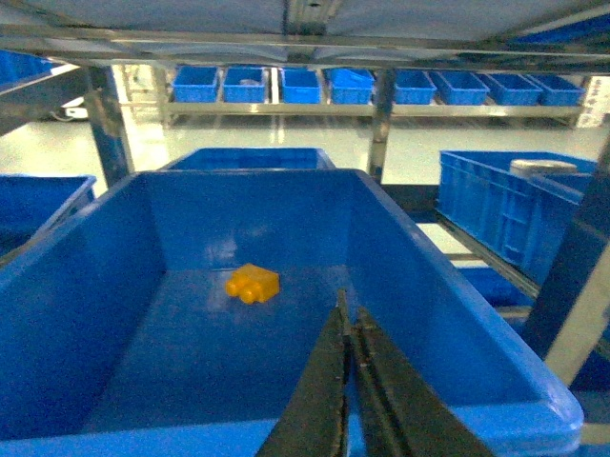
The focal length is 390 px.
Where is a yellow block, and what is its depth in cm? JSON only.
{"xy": [253, 283], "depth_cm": 55.8}
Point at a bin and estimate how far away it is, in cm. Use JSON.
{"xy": [144, 314], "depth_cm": 53.0}
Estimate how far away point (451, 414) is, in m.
0.07
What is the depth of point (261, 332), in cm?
50.2
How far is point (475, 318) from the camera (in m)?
0.25
